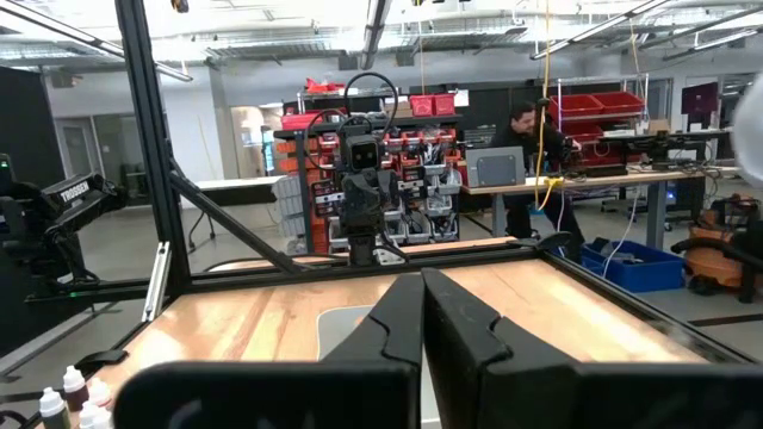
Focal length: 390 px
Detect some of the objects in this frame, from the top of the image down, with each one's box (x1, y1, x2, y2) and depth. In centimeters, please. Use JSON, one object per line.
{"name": "computer monitor", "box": [681, 82, 719, 114], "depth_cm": 360.8}
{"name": "red storage bin", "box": [593, 92, 644, 114], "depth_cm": 444.0}
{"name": "red storage bin", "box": [434, 93, 455, 116], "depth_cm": 234.9}
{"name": "red storage bin", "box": [409, 95, 434, 117], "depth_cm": 233.2}
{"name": "red storage bin", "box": [281, 112, 323, 130], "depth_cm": 255.2}
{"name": "red storage bin", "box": [401, 131, 423, 145], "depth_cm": 231.7}
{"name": "computer monitor", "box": [466, 147, 526, 188], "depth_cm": 234.4}
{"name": "orange vacuum cleaner", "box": [671, 194, 763, 303], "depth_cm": 228.2}
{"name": "blue plastic bin", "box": [582, 241, 684, 293], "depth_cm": 243.7}

